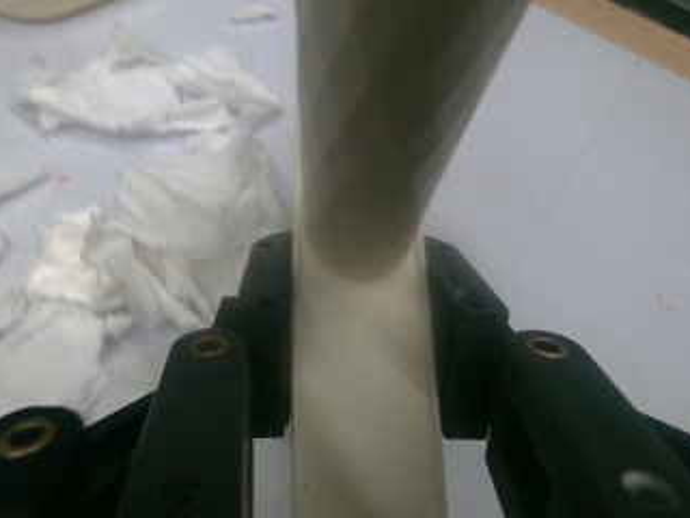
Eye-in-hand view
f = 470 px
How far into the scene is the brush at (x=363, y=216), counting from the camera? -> Roughly 8.7 cm
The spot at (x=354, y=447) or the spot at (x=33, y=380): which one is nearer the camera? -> The spot at (x=354, y=447)
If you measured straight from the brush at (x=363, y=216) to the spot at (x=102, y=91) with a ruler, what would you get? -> Roughly 20.1 cm
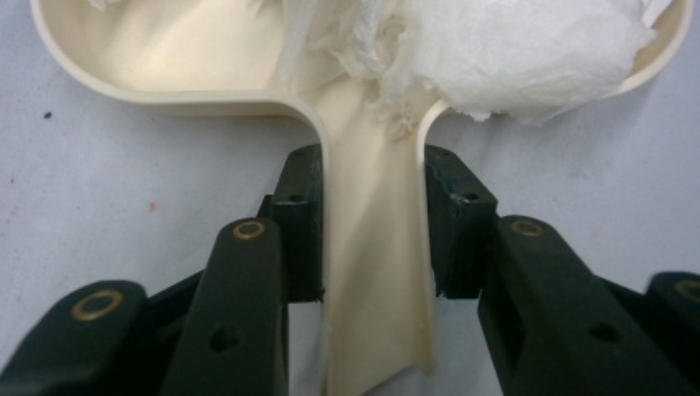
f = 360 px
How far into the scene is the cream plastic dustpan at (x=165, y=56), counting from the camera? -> Roughly 10.2 cm
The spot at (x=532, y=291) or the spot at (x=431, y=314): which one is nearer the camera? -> The spot at (x=532, y=291)
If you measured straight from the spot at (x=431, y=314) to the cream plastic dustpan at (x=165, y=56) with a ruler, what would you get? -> Roughly 10.2 cm
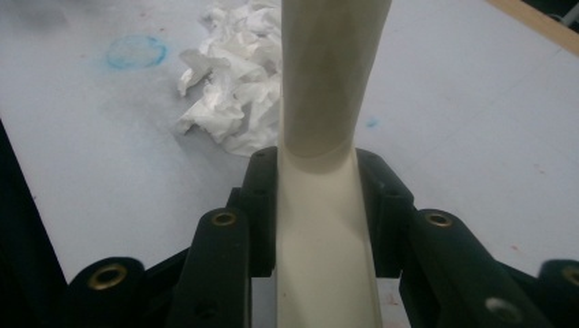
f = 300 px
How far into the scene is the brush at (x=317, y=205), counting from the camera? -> Roughly 8.7 cm
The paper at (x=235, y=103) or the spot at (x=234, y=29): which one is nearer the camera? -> The paper at (x=235, y=103)
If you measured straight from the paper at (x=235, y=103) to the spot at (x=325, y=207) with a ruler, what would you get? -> Roughly 15.5 cm
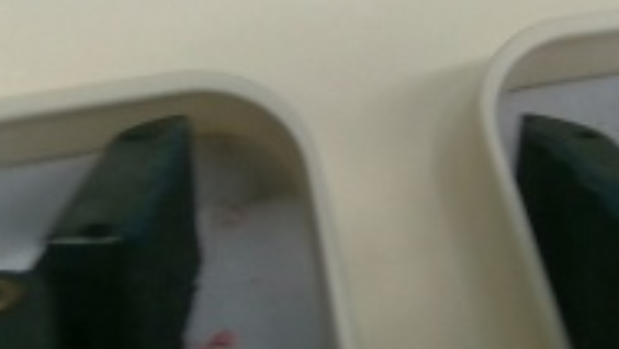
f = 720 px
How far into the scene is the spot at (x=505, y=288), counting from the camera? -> Roughly 10.3 cm
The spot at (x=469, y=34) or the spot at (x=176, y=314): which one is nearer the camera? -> The spot at (x=176, y=314)
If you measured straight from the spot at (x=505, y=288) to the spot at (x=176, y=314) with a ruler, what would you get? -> Roughly 4.8 cm
